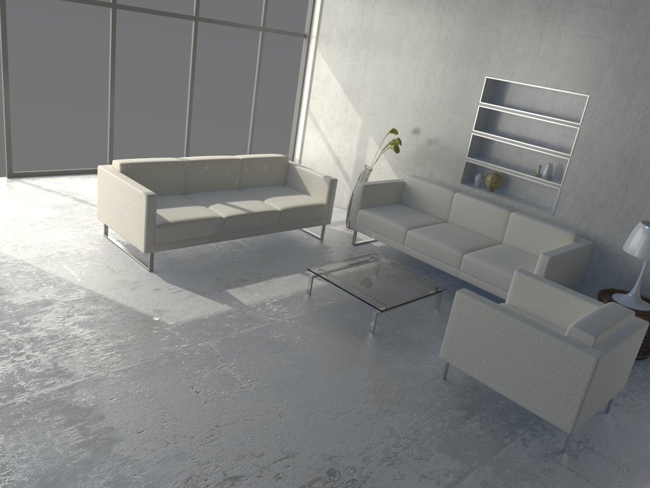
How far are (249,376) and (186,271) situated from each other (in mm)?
1397

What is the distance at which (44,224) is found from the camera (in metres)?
4.63

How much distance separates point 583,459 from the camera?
2850 millimetres

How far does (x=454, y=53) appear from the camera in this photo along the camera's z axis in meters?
5.17

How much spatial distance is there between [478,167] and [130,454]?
162 inches

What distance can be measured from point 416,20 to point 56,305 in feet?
13.4

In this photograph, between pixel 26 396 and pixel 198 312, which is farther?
pixel 198 312

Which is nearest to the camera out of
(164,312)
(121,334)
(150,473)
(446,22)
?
(150,473)

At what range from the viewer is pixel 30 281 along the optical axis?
3694mm

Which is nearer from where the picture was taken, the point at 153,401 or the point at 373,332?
the point at 153,401

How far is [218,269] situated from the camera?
432cm

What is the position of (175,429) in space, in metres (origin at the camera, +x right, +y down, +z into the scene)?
(-0.69, 0.86, 2.60)

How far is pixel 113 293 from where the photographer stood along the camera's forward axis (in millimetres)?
3716

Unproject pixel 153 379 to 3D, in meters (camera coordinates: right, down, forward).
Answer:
(-0.89, 0.70, 2.93)

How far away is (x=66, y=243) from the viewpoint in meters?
4.34

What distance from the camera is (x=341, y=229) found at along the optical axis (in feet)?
18.6

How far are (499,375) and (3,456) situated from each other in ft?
7.73

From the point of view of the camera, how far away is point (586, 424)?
10.3 feet

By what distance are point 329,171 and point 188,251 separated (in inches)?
96.7

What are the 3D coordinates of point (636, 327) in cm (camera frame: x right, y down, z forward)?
(167, 45, 302)

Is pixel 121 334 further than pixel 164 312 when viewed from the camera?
No

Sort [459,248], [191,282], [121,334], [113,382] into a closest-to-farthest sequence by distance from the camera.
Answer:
[113,382] < [121,334] < [191,282] < [459,248]

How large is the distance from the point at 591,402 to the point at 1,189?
517 centimetres
